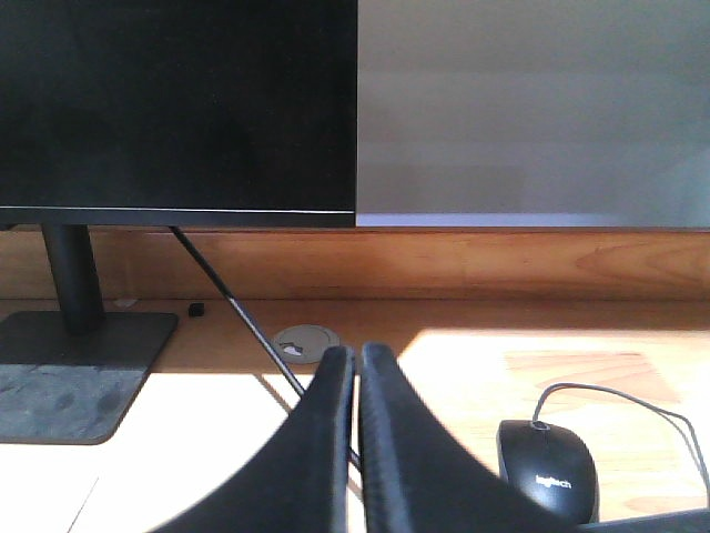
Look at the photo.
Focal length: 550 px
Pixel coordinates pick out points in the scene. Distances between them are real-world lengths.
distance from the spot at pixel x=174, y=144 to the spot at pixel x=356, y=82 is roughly 0.128 m
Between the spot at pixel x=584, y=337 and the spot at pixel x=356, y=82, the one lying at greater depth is the spot at pixel x=584, y=337.
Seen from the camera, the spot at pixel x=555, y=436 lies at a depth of 0.371 m.
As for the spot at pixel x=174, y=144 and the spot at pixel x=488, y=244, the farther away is the spot at pixel x=488, y=244.
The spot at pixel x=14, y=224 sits 0.401 m from the camera.
